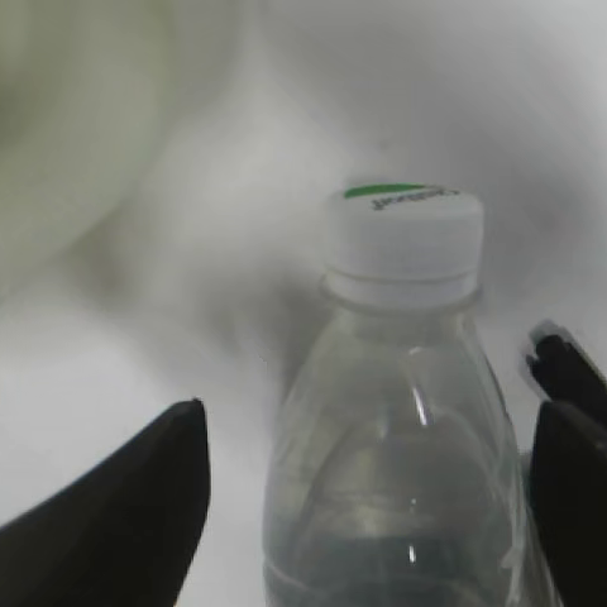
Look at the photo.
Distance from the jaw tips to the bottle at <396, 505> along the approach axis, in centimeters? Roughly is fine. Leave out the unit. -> 4
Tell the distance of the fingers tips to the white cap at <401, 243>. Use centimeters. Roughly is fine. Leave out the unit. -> 6
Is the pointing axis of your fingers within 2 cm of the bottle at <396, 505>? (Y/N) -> N
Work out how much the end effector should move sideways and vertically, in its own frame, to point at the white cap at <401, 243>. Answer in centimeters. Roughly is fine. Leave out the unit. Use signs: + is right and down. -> 1, -3
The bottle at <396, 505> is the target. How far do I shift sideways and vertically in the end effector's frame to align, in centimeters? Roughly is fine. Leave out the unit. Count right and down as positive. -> 1, 4
